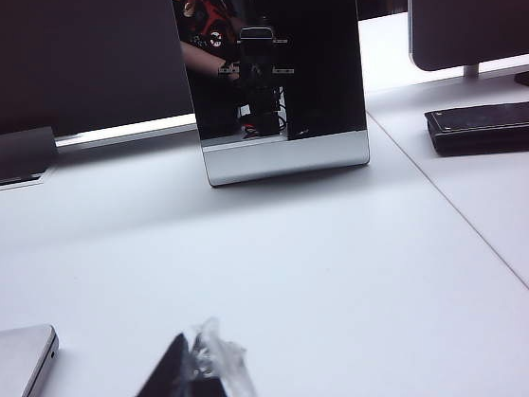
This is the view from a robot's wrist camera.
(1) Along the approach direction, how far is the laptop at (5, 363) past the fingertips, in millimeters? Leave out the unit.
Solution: 124
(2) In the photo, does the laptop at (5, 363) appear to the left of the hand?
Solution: yes
